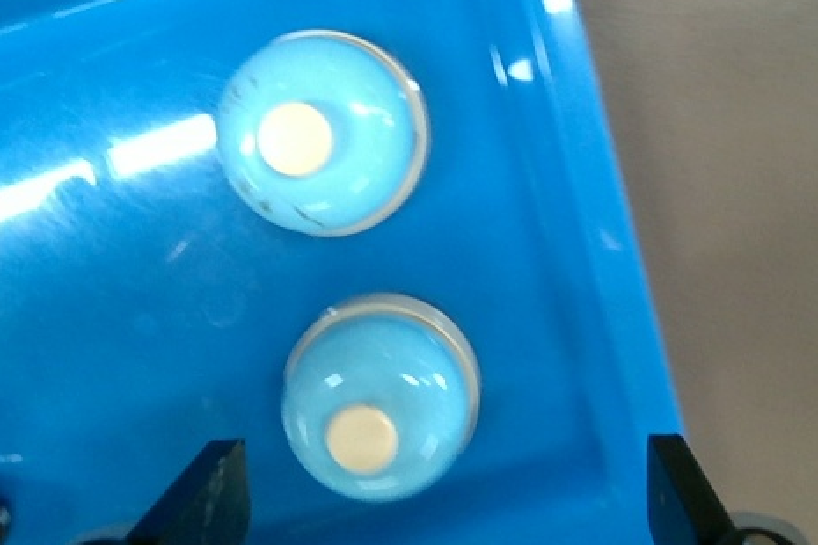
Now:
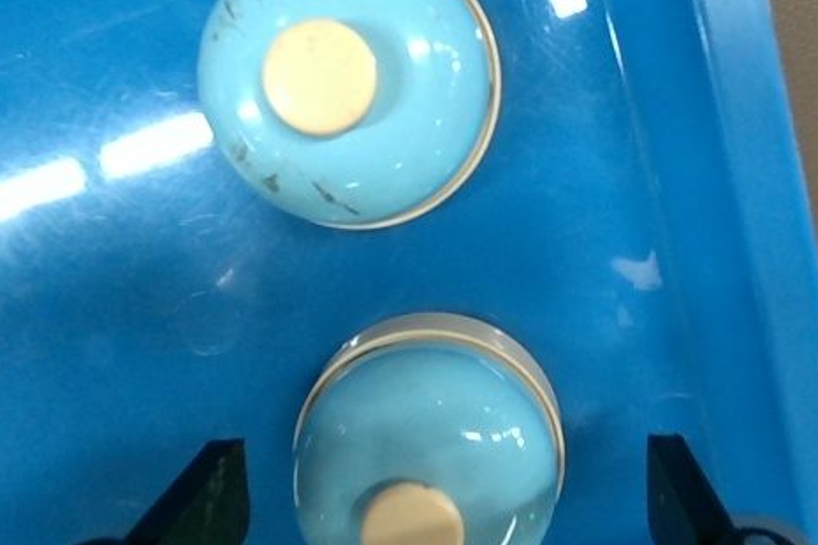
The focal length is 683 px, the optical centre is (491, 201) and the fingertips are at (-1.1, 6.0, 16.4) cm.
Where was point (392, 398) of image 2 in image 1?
[352, 352]
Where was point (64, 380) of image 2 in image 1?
[118, 346]
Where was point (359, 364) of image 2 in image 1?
[330, 330]
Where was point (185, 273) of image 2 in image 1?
[204, 264]
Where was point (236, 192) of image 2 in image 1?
[241, 208]
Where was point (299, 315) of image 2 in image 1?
[289, 296]
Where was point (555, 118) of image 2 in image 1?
[467, 151]
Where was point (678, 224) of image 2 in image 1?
[551, 232]
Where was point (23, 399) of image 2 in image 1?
[90, 359]
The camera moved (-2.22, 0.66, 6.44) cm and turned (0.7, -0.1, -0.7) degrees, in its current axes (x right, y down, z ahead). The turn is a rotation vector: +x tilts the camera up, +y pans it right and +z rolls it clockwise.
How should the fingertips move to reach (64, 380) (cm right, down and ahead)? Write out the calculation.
Same point in image 1: (118, 346)
Lens distortion: small
Corrected for the turn = (118, 346) rotated by (-0.7, 0.1, 0.7) degrees = (117, 350)
Parallax in x = 117 - 64 = 53 px
Pixels from centre = 117 - 491 = -374 px
Depth = (focal length * move right - pixels from centre * move ahead) / parallax = (683 * (-2.22) - (-374) * 6.44) / 53 = (-1516.26 - (-2408.56)) / 53 = 892.3 / 53 = 16.8 cm
Right of the camera = (x - centre x) * depth / focal length = (64 - 491) * 16.8 / 683 = -10.5 cm
Down from the camera = (y - centre y) * depth / focal length = (380 - 201) * 16.8 / 683 = 4.4 cm
From the fingertips = (right, down, depth) - fingertips = (-10.5, 4.4, 16.8) - (-1.1, 6.0, 16.4) = (-9.4, -1.6, 0.4) cm
Between the fingers? no
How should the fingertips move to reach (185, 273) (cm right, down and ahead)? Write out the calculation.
Same point in image 1: (204, 264)
Lens distortion: small
Corrected for the turn = (204, 264) rotated by (-0.7, 0.1, 0.7) degrees = (204, 269)
Parallax in x = 204 - 185 = 19 px
Pixels from centre = 204 - 491 = -287 px
Depth = (focal length * move right - pixels from centre * move ahead) / parallax = (683 * (-2.22) - (-287) * 6.44) / 19 = (-1516.26 - (-1848.28)) / 19 = 332.02 / 19 = 17.5 cm
Right of the camera = (x - centre x) * depth / focal length = (185 - 491) * 17.5 / 683 = -7.8 cm
Down from the camera = (y - centre y) * depth / focal length = (273 - 201) * 17.5 / 683 = 1.8 cm
From the fingertips = (right, down, depth) - fingertips = (-7.8, 1.8, 17.5) - (-1.1, 6.0, 16.4) = (-6.7, -4.2, 1.1) cm
Between the fingers? no
